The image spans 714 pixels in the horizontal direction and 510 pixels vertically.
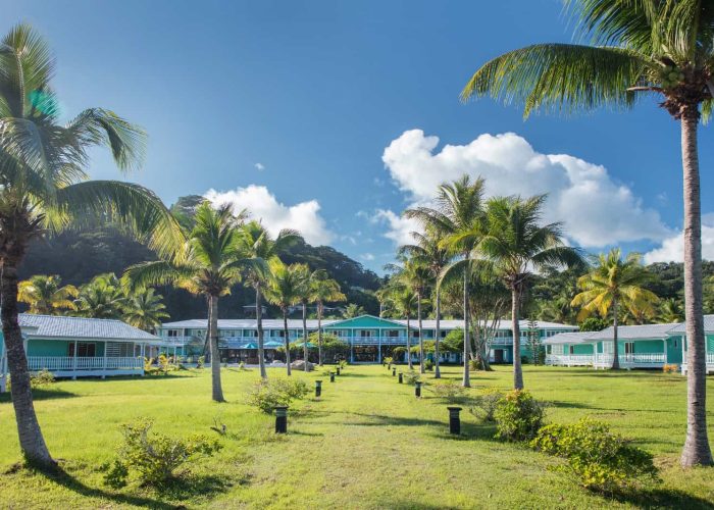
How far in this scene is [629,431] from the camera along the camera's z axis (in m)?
12.3

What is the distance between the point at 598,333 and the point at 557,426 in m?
43.2

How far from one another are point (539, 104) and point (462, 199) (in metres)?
14.7

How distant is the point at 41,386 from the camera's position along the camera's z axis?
2411cm

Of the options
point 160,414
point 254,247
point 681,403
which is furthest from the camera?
point 254,247

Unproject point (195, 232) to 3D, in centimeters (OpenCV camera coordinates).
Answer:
(-573, -81, 1862)

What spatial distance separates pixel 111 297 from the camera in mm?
49781

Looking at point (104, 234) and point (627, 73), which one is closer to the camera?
point (627, 73)

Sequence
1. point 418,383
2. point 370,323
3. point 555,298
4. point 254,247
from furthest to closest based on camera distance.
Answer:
point 555,298
point 370,323
point 254,247
point 418,383

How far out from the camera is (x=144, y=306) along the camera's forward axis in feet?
181

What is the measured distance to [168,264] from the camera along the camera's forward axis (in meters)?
17.6

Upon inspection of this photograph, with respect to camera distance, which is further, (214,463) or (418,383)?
(418,383)

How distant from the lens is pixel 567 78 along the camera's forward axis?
9.56m

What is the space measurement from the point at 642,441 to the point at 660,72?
7.38 meters

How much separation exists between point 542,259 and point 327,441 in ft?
41.5

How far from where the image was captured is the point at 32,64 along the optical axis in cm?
891

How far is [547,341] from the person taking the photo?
5606cm

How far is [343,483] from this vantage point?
7.97 meters

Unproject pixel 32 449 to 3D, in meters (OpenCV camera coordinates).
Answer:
(-5.20, 3.11, 8.41)

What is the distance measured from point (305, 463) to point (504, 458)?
12.0 feet

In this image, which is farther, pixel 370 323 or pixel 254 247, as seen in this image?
pixel 370 323

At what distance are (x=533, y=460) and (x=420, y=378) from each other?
23.3 m

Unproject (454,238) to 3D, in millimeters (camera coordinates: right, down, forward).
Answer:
(3781, -653, 20391)
